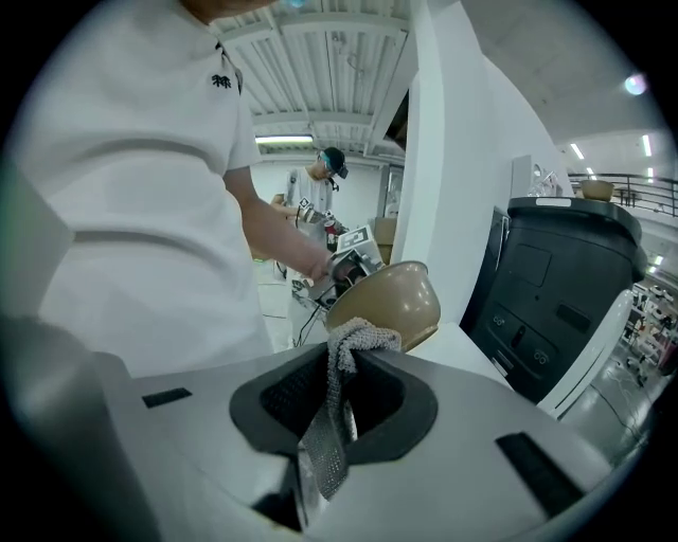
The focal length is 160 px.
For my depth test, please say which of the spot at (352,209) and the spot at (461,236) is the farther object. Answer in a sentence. Between the spot at (352,209) and the spot at (461,236), the one lying at greater depth is the spot at (352,209).
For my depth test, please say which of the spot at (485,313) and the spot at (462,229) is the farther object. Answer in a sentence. Between the spot at (485,313) and the spot at (462,229), the one lying at greater depth is the spot at (485,313).
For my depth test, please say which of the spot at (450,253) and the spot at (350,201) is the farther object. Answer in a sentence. Between the spot at (450,253) and the spot at (350,201), the one lying at greater depth is the spot at (350,201).
